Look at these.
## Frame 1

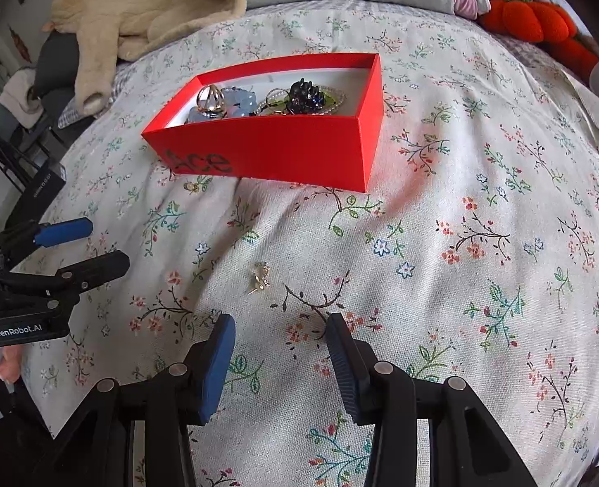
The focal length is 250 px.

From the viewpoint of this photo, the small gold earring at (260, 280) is 13.9cm away.
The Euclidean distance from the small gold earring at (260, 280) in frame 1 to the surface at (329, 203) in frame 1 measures 6.2cm.
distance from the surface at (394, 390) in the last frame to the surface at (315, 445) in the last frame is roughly 5.8cm
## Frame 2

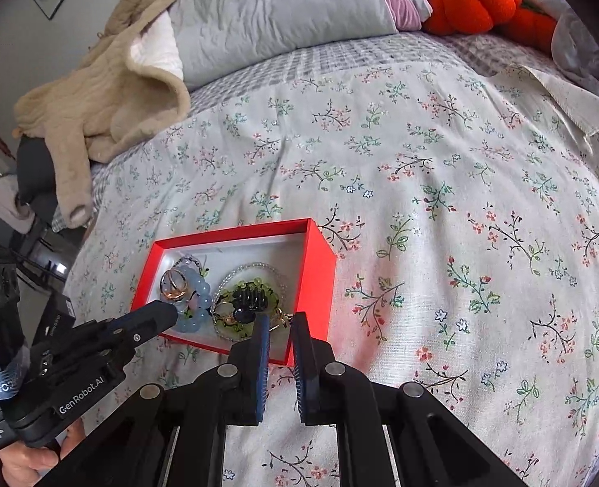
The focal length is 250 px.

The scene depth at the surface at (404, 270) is 18.3cm.
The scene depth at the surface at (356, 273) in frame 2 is 20.1cm.
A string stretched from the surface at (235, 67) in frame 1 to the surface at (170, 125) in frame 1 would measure 8.0cm.
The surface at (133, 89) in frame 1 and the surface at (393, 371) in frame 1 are 74.2cm apart.
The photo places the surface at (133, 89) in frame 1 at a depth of 46.0cm.
